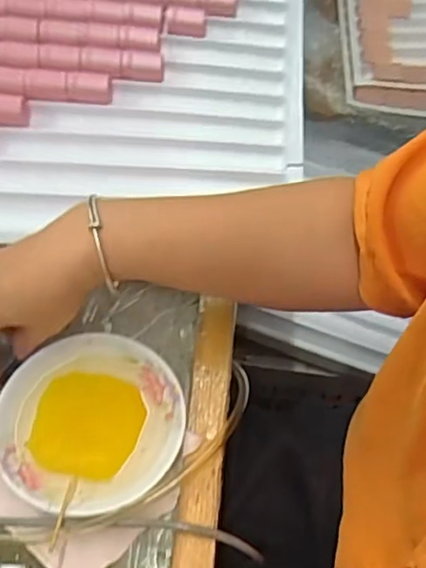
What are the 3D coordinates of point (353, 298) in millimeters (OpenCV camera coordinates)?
(99, 11, 423)

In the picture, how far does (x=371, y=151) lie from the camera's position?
942mm

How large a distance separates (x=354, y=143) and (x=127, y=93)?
0.486 metres

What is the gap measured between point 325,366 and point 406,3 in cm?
55.0

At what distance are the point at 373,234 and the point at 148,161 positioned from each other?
227 mm

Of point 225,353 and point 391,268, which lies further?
point 225,353

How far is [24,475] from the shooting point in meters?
0.435

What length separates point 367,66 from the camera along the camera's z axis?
2.901 feet

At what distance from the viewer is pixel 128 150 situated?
0.530 m

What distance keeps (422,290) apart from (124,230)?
0.189 metres

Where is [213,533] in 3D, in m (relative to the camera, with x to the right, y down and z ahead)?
(0.000, 0.171, 0.404)

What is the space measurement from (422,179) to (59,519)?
317 mm

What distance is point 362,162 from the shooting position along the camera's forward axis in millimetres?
947

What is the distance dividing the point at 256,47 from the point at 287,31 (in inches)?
1.42

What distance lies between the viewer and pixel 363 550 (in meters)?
0.424

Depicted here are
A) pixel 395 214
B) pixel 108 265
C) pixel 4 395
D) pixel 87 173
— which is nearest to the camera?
pixel 395 214

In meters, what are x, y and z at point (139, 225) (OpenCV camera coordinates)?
(-0.045, -0.035, 0.398)

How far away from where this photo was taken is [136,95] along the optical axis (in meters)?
0.557

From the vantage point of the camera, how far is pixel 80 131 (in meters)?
0.540

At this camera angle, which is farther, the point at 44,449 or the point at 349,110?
the point at 349,110

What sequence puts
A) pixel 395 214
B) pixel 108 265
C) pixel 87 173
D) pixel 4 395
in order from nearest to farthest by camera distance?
pixel 395 214 → pixel 108 265 → pixel 4 395 → pixel 87 173

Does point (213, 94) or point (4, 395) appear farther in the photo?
point (213, 94)

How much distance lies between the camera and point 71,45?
0.569 metres
